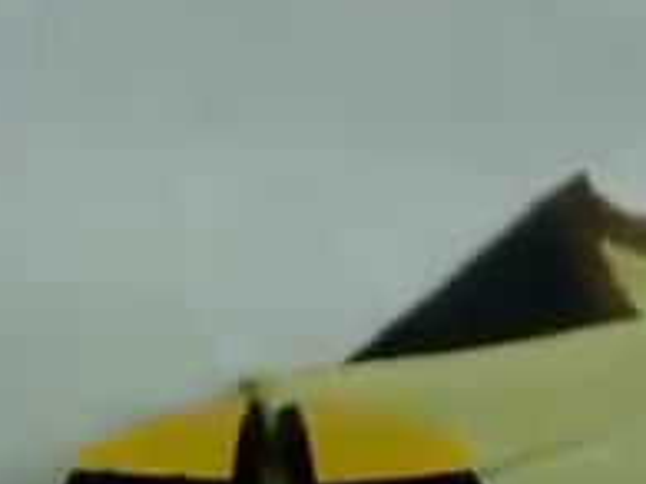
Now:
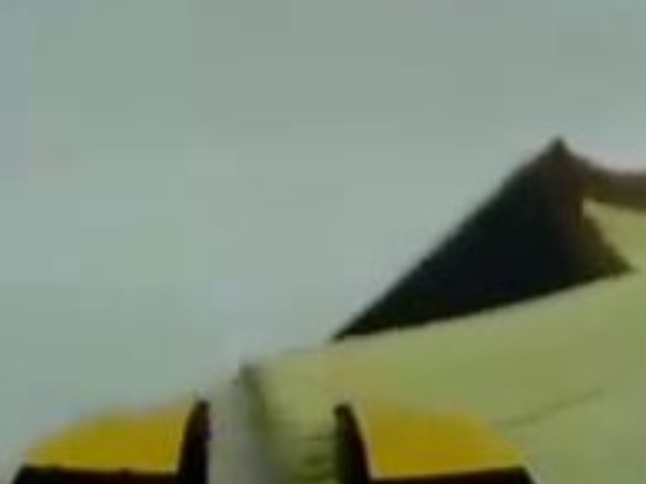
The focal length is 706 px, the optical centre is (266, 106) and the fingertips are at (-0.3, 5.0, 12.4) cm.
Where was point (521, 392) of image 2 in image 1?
[523, 429]
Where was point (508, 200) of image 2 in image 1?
[530, 231]
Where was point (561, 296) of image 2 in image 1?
[569, 335]
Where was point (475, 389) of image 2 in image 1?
[478, 423]
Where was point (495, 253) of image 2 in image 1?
[514, 284]
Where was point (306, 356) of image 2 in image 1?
[322, 375]
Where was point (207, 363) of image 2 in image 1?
[206, 373]
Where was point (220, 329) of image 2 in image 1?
[226, 340]
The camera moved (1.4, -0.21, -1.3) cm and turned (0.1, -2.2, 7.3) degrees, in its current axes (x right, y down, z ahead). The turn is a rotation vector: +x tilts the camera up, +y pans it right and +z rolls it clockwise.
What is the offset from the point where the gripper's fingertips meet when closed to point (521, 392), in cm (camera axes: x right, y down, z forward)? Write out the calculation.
Match in image 1: (523, 429)
Lens distortion: too large to triangulate
Depth by eye ≈ 16.0 cm
Right of the camera ≈ 6.5 cm
Down from the camera ≈ 7.3 cm
From the fingertips = (right, down, depth) - fingertips = (6.5, 7.3, 16.0) - (-0.3, 5.0, 12.4) = (6.8, 2.3, 3.6) cm
Would closing now pinch that exact spot? no
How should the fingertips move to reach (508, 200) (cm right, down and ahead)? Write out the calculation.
Match in image 1: (530, 231)
Lens distortion: too large to triangulate
Depth by eye ≈ 20.1 cm
Right of the camera ≈ 7.2 cm
Down from the camera ≈ 2.8 cm
From the fingertips = (right, down, depth) - fingertips = (7.2, 2.8, 20.1) - (-0.3, 5.0, 12.4) = (7.5, -2.2, 7.7) cm
Would closing now pinch that exact spot? no
